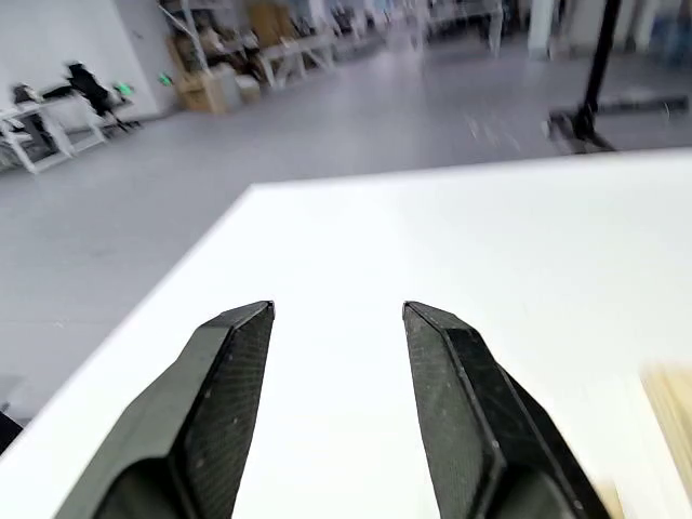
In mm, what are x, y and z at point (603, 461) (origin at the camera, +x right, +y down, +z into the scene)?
(148, 102, 187)

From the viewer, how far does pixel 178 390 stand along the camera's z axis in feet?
0.194

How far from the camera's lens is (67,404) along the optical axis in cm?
28.8

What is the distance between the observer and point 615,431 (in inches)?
7.79

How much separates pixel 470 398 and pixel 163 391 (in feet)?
0.179

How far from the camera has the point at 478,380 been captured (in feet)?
0.199

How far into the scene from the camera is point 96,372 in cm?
31.2

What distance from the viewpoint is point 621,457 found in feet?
0.613

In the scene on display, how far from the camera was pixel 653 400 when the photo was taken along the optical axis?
20.8 cm

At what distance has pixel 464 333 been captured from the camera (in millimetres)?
71

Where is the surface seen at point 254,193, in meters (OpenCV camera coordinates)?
(-0.172, -0.171, 0.619)

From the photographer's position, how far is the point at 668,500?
16.6 cm

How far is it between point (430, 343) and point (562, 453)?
1.23 inches

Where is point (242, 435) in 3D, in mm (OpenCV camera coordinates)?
(-23, 35, 75)
